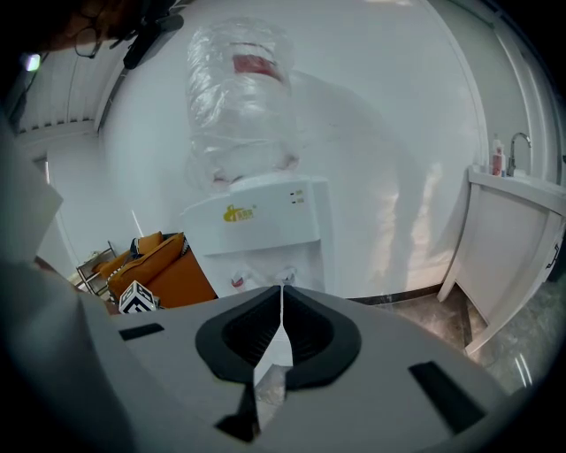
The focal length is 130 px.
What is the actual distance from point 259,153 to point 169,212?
3.057ft

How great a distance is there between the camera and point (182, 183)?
66.6 centimetres

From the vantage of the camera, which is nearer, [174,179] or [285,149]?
[285,149]

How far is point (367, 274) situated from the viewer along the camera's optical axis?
58.1 cm

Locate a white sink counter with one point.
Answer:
[516,230]

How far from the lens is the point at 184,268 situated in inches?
25.98

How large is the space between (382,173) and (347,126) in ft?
0.716

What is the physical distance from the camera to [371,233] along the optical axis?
0.504 m

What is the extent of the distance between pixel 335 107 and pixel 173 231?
122.4 centimetres

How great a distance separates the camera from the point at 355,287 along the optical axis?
62.5 cm

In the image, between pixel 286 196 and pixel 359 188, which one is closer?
pixel 286 196

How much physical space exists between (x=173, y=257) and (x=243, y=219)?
76.7cm

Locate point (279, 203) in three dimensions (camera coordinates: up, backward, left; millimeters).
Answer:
(30, -187, 6)

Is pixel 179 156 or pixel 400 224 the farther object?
pixel 179 156

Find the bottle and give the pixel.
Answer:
[240, 88]

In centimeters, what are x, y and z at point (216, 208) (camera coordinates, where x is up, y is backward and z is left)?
(2.5, -19.9, 10.8)

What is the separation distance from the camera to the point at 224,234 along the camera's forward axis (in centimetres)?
21.4

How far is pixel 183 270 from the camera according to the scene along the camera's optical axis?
25.71 inches

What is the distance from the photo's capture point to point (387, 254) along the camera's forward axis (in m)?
0.519
